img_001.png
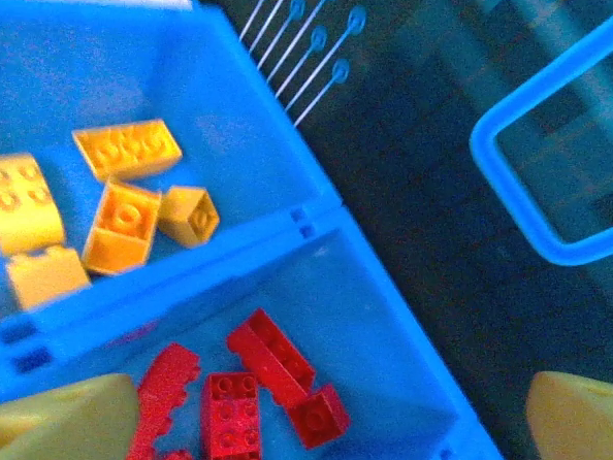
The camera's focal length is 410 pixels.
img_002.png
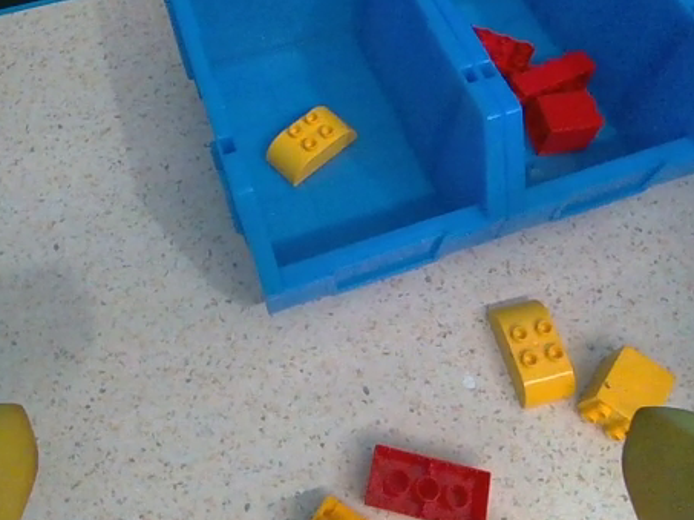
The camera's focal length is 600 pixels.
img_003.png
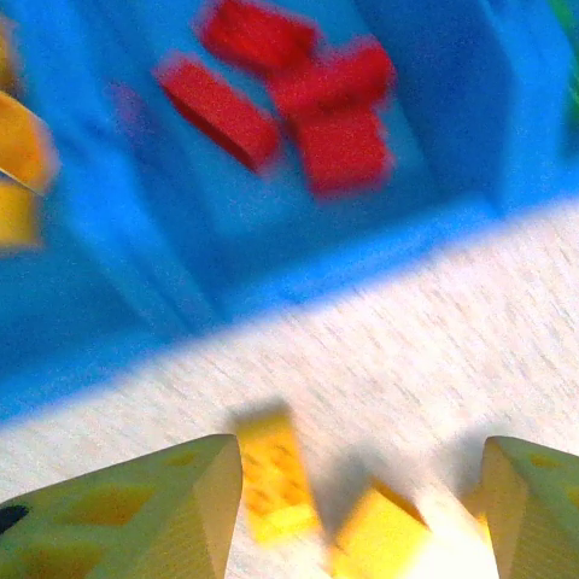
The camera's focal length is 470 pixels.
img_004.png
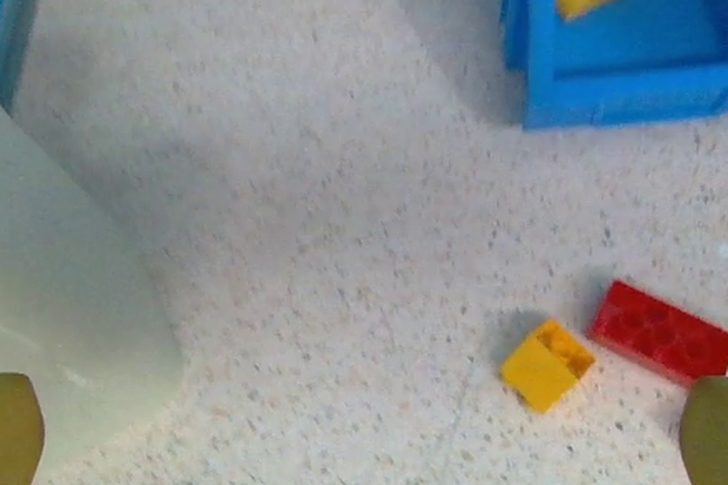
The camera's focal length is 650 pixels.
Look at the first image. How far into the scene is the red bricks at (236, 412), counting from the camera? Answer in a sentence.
The red bricks at (236, 412) appears at a camera distance of 24.6 cm.

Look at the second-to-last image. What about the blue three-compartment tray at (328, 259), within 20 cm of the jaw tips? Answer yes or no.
Yes

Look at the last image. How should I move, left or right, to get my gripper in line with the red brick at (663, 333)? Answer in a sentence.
Measured against the claw, the red brick at (663, 333) lies right.

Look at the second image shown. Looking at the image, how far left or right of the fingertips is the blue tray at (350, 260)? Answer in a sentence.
The horizontal offset in the image from the tool tip to the blue tray at (350, 260) is 1.3 cm right.

